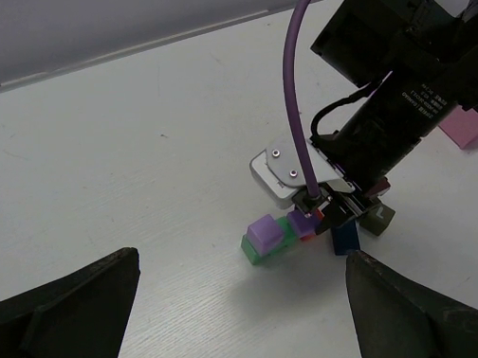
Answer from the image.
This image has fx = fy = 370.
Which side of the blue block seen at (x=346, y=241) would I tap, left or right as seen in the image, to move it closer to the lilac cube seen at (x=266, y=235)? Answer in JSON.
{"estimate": "right"}
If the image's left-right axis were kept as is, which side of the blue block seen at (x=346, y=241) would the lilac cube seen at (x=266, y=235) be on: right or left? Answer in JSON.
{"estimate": "left"}
